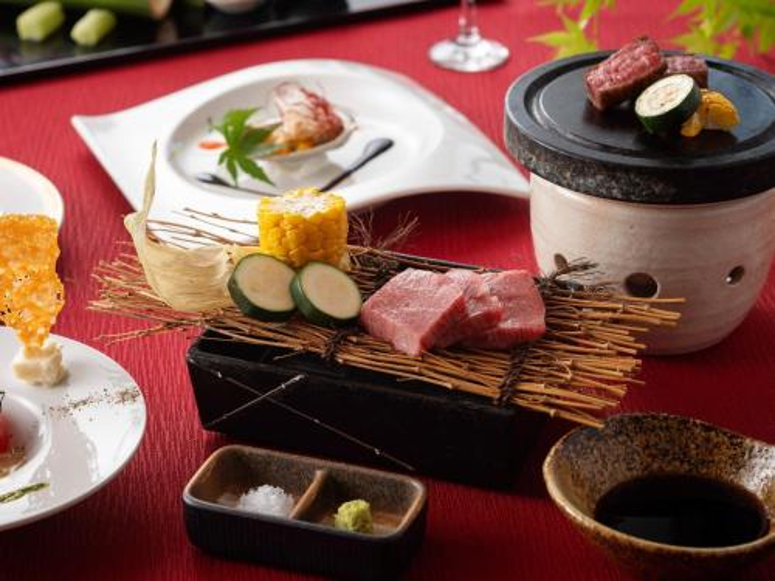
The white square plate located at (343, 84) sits 1.259 metres from the camera.
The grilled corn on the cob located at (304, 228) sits 0.919 metres from the camera.
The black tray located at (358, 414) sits 0.887 metres from the camera.
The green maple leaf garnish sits 1.151 metres from the camera.
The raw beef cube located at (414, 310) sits 0.893 metres from the camera.
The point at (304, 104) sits 1.172 metres from the camera.
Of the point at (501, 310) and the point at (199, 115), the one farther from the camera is the point at (199, 115).
